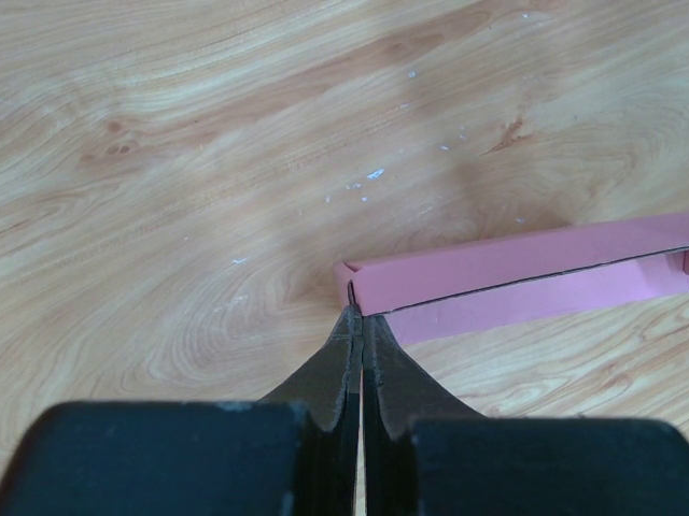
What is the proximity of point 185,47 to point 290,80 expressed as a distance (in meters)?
0.051

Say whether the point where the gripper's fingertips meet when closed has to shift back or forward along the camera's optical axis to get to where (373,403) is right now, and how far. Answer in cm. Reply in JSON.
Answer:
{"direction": "back", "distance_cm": 7.1}

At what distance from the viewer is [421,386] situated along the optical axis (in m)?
0.085

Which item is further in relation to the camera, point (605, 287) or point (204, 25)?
point (204, 25)

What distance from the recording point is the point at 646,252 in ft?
0.476

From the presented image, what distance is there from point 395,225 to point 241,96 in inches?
3.83

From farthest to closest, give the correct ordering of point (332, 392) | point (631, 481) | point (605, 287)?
1. point (605, 287)
2. point (332, 392)
3. point (631, 481)

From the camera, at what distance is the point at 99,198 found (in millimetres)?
222

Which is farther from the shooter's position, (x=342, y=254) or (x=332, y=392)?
(x=342, y=254)

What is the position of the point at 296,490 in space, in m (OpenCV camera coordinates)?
(-0.003, 0.016, 0.032)

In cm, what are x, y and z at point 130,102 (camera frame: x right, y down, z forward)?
(-10.0, -7.3, 22.3)

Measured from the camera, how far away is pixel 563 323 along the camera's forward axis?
240mm

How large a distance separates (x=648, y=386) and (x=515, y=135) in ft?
0.509

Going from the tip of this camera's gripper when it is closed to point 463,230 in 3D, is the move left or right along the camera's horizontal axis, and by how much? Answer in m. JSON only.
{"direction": "right", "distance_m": 0.055}

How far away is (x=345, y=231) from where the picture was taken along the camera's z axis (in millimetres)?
231

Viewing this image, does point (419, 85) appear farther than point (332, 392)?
Yes

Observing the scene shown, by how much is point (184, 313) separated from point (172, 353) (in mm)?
20

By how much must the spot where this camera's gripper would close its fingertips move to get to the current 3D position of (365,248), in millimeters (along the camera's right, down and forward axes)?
(5, -23, 83)

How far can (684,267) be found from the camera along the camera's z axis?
6.30 inches

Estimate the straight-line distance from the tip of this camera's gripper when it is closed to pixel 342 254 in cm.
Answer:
8.5

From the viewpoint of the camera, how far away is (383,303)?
0.135m

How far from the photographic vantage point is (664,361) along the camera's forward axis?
0.245 m

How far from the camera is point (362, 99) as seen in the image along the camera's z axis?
0.758 feet

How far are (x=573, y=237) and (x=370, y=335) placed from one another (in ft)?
0.286

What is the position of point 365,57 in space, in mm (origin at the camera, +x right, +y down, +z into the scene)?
(11, -100, 231)

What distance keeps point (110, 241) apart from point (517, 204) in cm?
20.1

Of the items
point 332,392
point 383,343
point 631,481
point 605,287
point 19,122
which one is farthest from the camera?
point 19,122
